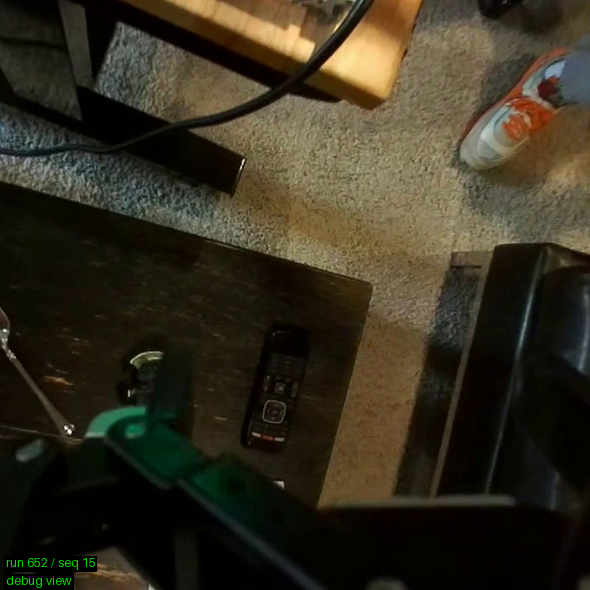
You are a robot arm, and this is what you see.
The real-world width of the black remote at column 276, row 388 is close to 0.052 metres.
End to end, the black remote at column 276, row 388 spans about 0.154 metres.
